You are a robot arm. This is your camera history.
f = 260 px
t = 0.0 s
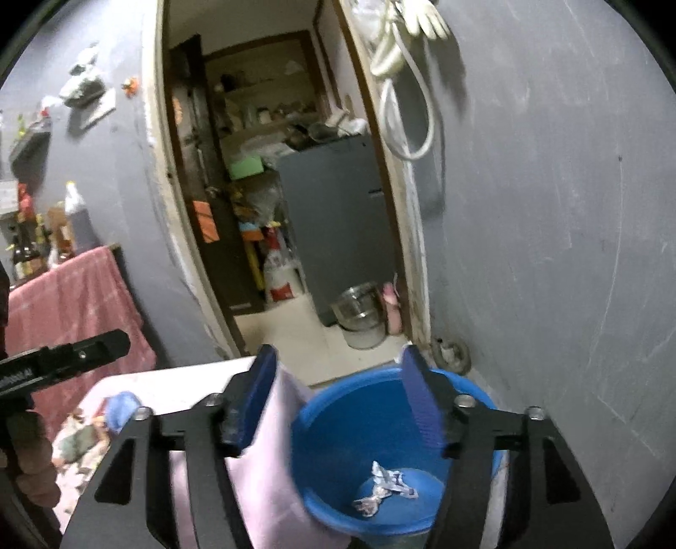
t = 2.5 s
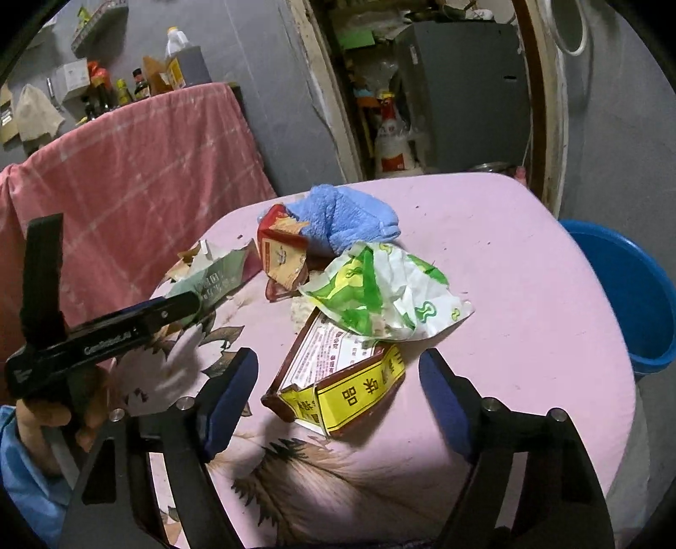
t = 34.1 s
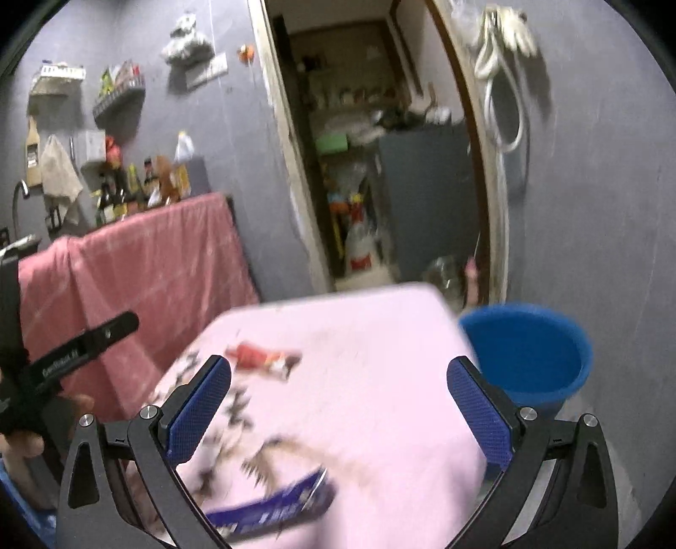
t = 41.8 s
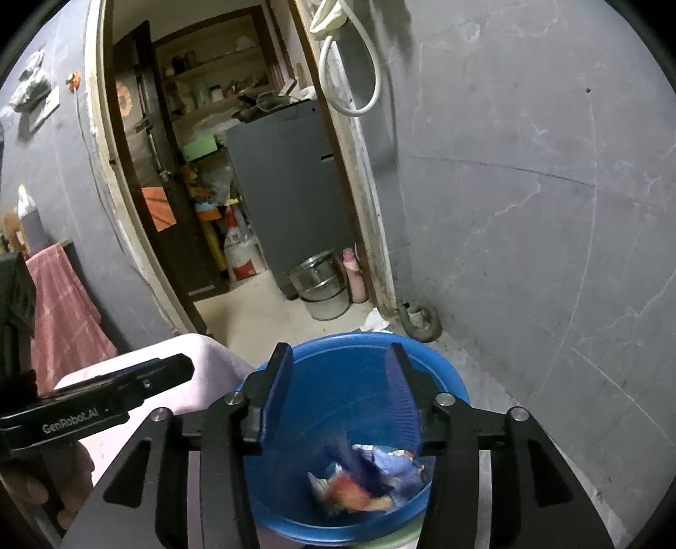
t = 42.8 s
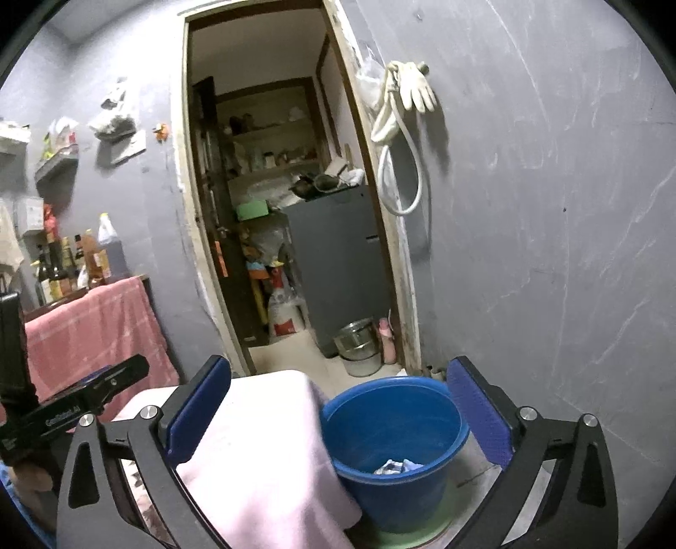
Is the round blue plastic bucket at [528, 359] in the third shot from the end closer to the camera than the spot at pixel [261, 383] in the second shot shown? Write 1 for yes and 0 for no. 0
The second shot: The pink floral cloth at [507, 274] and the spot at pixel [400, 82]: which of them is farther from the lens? The spot at pixel [400, 82].
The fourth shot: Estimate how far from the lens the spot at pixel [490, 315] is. Approx. 568 mm.
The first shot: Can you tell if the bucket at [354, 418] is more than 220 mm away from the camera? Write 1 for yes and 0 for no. 1
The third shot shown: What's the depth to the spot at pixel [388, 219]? Approx. 1299 mm.
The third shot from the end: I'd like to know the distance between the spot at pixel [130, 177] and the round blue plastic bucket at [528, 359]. Approx. 1317 mm.
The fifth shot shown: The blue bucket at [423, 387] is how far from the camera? Approx. 467 mm.
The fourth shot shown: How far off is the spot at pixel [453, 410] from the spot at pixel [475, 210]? Approx. 542 mm.
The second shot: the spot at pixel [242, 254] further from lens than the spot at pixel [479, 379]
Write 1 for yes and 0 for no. 1
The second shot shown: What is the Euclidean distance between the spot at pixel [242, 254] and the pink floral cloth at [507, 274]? Approx. 213 mm.
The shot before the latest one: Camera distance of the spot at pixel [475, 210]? Approx. 497 mm.
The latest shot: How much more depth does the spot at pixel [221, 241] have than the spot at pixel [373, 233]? Approx. 230 mm.
